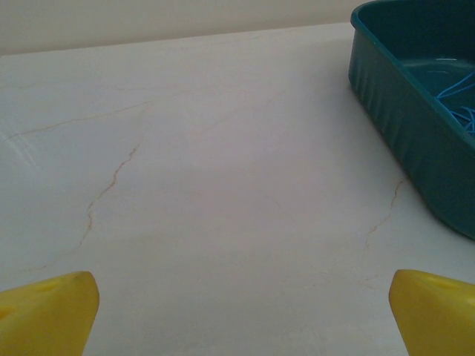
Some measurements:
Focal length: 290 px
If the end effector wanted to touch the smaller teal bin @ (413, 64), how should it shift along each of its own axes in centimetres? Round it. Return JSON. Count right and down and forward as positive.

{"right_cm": 18, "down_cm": -5, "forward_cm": 26}

